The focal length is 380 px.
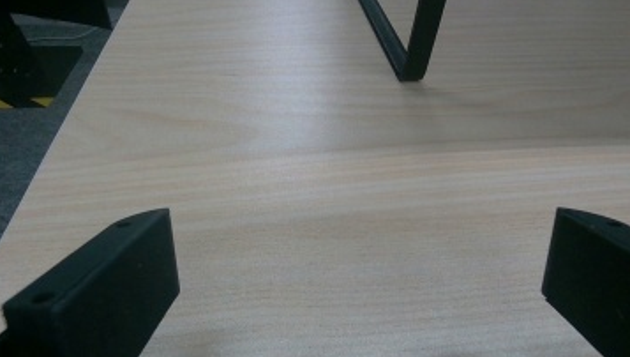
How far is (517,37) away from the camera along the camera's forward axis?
1.025ft

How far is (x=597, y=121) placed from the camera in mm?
239

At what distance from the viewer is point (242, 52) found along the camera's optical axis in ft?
0.89

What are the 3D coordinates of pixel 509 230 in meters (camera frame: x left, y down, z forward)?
(-0.090, 0.024, 0.175)

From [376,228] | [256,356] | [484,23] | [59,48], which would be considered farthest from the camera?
[59,48]

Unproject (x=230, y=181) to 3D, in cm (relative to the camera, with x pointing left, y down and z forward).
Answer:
(4.1, 0.1, 18.8)

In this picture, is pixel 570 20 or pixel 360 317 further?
pixel 570 20

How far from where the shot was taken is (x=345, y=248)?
0.16 meters

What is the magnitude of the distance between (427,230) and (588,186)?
9.9cm

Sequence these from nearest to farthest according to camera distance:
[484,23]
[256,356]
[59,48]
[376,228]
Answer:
1. [256,356]
2. [376,228]
3. [484,23]
4. [59,48]

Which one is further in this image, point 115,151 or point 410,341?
point 115,151

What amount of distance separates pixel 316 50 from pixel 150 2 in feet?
0.48

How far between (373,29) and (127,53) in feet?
0.59

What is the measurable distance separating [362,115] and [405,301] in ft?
0.39

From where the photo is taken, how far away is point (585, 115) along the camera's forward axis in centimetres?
24.3

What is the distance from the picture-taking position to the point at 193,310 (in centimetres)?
14.2

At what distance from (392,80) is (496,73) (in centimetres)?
8.0

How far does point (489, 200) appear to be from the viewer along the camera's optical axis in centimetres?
18.7

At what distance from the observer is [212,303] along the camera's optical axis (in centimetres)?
14.4

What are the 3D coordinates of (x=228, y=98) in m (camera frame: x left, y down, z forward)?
(0.052, -0.048, 0.235)

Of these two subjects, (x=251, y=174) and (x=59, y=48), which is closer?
(x=251, y=174)

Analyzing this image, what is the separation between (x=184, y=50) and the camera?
0.27 meters

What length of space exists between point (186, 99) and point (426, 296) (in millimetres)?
173
